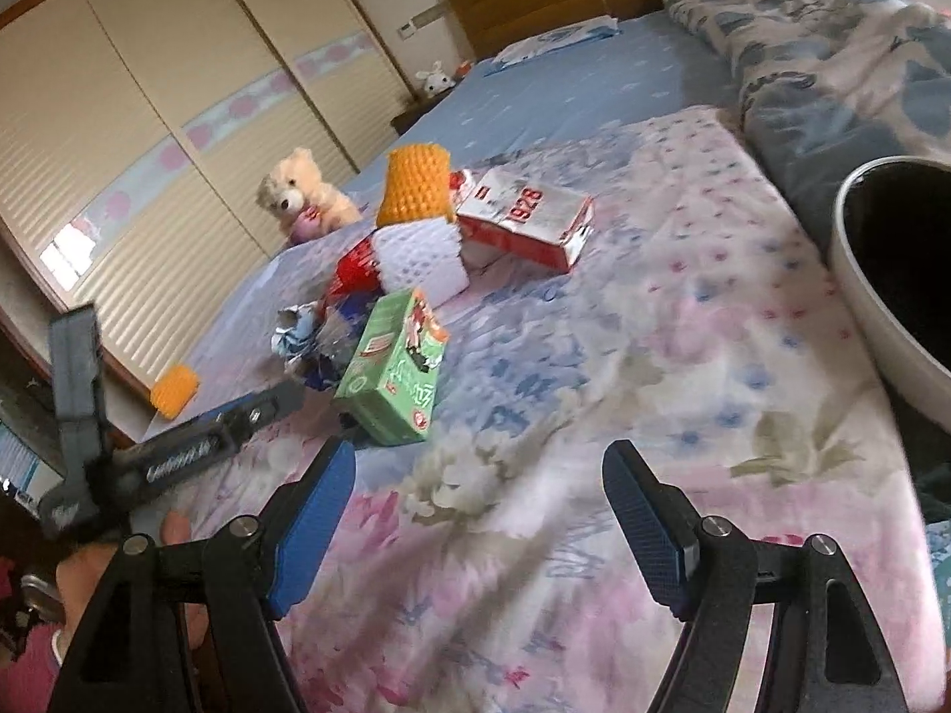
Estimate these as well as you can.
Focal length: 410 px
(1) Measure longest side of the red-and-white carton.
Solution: 8.6 centimetres
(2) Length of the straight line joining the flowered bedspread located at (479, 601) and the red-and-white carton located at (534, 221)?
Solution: 21.7 centimetres
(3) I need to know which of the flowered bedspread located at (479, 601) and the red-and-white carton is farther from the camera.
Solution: the red-and-white carton
